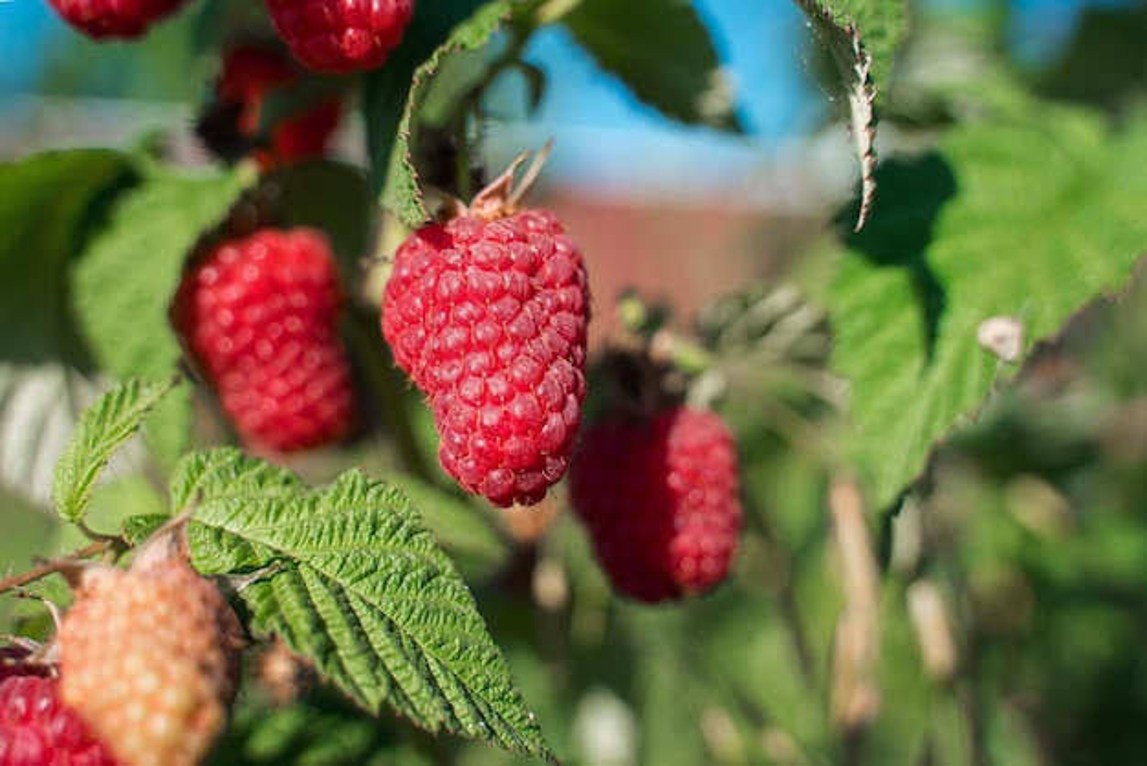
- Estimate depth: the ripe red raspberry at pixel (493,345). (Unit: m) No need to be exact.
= 0.19
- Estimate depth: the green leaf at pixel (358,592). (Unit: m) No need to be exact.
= 0.18
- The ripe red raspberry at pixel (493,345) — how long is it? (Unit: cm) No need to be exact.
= 3
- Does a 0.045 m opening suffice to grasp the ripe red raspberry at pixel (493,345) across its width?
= Yes
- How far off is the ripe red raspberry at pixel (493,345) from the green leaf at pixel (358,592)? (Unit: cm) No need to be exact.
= 3
